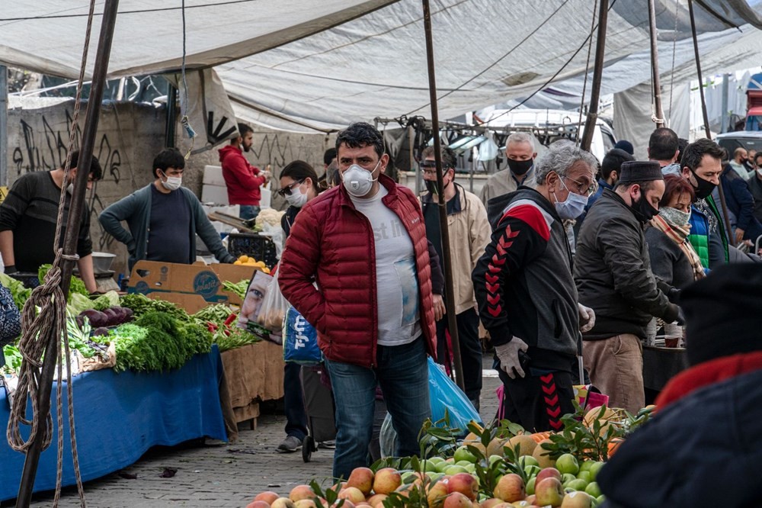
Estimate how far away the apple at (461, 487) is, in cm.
508.2
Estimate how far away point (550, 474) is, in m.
5.249
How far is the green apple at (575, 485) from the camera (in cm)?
517.9
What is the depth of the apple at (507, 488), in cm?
509.9
